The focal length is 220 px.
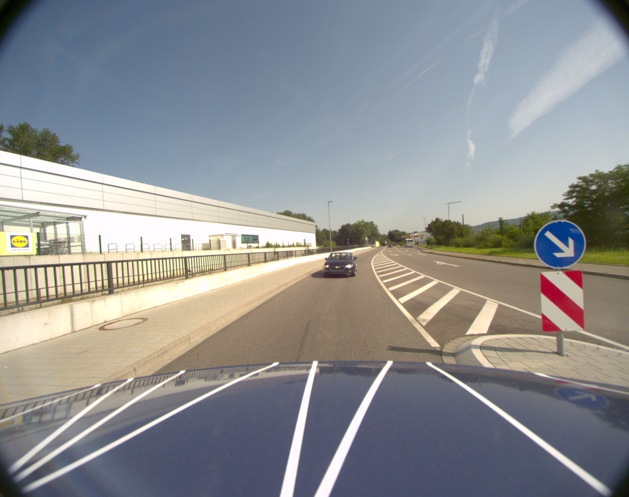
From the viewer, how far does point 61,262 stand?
11033 millimetres

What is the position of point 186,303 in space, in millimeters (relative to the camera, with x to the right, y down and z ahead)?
(-4187, 1689, 7166)

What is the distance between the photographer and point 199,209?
2721 cm

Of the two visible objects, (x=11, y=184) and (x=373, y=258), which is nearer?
(x=11, y=184)

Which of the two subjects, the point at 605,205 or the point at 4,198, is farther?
the point at 605,205

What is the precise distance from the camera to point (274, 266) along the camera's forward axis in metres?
15.8

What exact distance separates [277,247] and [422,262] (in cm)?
2313

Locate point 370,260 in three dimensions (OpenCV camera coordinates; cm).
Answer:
(566, 100, 2274)

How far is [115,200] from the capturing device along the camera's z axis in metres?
19.2

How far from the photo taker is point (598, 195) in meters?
18.5

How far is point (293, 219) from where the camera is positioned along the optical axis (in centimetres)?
5026

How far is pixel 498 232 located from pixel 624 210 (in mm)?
16505

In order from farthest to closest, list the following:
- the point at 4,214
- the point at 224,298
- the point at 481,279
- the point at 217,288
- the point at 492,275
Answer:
the point at 4,214 → the point at 492,275 → the point at 481,279 → the point at 217,288 → the point at 224,298

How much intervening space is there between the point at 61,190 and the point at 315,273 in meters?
19.6

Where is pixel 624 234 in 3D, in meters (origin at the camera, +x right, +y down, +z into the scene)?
(24.41, -1.28, 17.46)

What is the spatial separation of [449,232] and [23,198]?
55893 millimetres

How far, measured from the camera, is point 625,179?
1655 centimetres

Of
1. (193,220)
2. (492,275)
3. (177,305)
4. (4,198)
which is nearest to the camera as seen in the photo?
(177,305)

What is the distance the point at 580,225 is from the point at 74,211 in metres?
44.4

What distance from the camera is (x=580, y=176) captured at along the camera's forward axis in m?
19.1

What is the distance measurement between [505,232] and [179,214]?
145ft

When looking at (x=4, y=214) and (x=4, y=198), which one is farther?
(x=4, y=198)

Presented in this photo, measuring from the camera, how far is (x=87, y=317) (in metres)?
4.56
